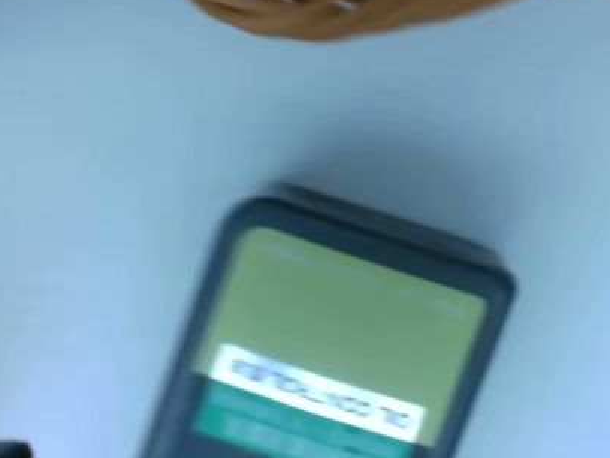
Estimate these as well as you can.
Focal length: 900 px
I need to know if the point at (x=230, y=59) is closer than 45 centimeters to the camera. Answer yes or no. yes
